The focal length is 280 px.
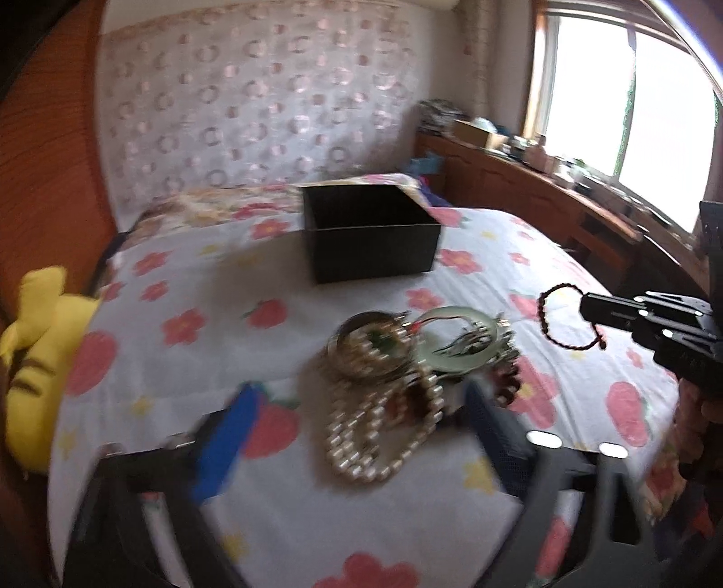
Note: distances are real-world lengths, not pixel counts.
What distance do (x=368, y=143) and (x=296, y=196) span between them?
1128 mm

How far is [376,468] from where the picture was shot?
0.141 metres

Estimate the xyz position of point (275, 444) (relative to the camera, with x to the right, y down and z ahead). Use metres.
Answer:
(-0.051, 0.082, 0.148)

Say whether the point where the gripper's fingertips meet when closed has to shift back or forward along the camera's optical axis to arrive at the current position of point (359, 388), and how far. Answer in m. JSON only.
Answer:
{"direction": "forward", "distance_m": 0.046}

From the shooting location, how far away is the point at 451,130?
1.648 m

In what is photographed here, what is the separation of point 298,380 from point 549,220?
4.901ft

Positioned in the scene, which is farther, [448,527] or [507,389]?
[507,389]

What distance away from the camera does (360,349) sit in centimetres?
19.6

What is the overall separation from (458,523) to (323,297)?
0.685ft

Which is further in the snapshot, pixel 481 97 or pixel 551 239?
pixel 481 97

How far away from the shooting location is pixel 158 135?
123.3 centimetres

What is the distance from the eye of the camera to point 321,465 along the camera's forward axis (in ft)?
0.462

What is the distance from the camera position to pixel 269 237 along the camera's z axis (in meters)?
0.329

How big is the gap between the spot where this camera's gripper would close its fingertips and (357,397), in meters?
0.048

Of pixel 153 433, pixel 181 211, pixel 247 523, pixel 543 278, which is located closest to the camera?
pixel 247 523

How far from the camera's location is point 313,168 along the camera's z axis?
6.280 feet

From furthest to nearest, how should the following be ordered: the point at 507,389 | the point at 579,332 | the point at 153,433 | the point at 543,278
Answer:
1. the point at 543,278
2. the point at 579,332
3. the point at 507,389
4. the point at 153,433

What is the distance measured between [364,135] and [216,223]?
147.6 centimetres

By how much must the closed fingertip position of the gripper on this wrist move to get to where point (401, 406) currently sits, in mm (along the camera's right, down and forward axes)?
(26, 29, 39)

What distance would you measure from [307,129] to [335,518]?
213.2cm

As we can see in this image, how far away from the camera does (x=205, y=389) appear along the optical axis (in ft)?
0.552

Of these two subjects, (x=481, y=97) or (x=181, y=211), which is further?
(x=481, y=97)

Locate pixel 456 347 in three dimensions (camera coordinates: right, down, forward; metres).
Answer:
(0.072, 0.030, 0.201)

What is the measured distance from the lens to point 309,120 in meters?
1.640

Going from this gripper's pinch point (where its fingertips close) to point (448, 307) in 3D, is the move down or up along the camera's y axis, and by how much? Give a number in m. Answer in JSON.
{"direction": "up", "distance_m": 0.035}

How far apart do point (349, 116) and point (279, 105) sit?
1.722ft

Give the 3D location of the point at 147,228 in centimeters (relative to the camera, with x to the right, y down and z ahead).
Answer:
(-84.4, -31.2, 82.8)
